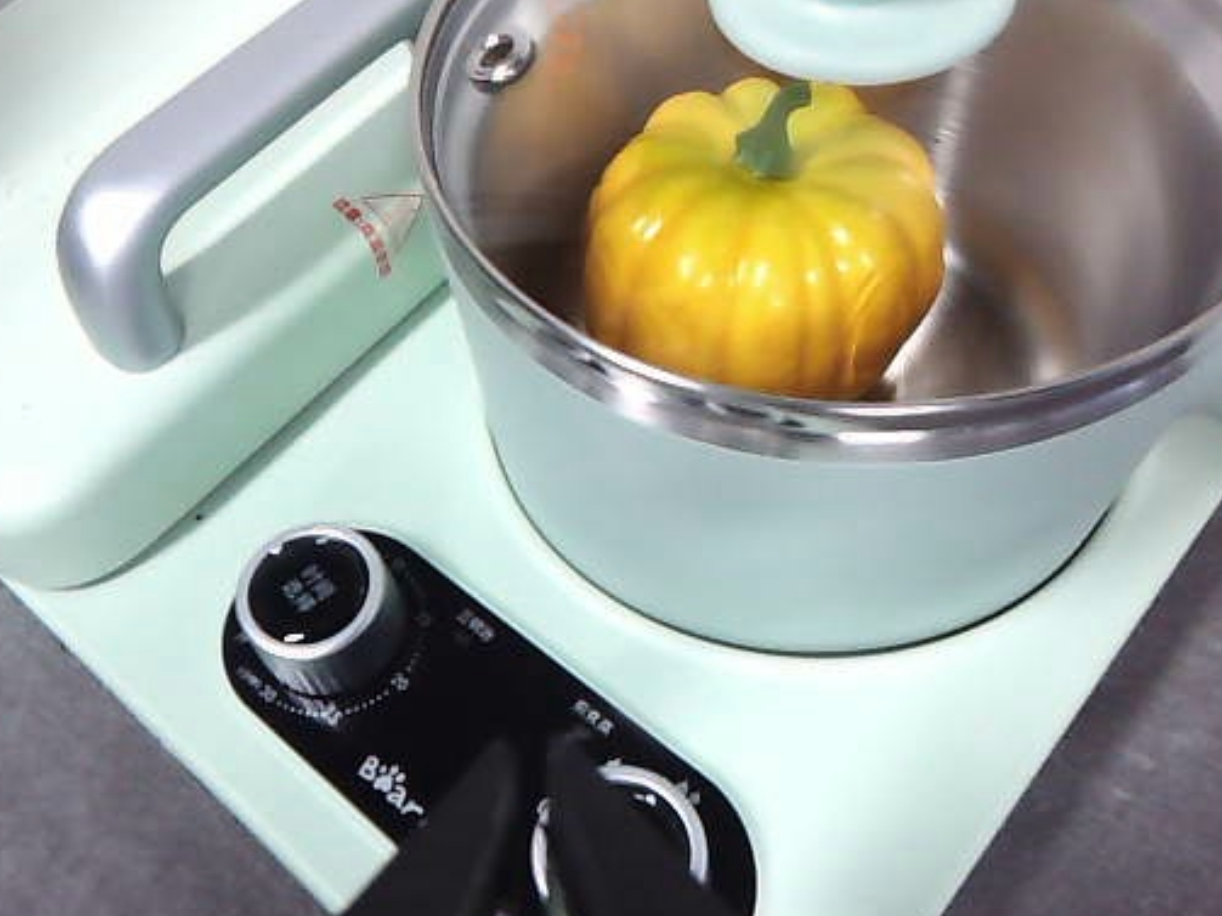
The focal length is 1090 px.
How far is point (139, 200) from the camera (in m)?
0.233
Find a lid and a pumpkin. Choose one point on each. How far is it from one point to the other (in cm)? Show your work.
Lid: at (863, 15), depth ~ 18.0 cm
Pumpkin: at (766, 227), depth ~ 22.5 cm
Offset across the image ~ 2.3 cm
Depth offset = 22.5 - 18.0 = 4.5 cm
Straight-line distance = sqrt(offset across the image**2 + depth offset**2) = sqrt(2.3**2 + 4.5**2) = 5.1 cm
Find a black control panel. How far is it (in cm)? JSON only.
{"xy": [457, 715], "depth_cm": 23.8}
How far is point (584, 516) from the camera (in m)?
0.230
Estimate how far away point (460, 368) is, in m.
0.289
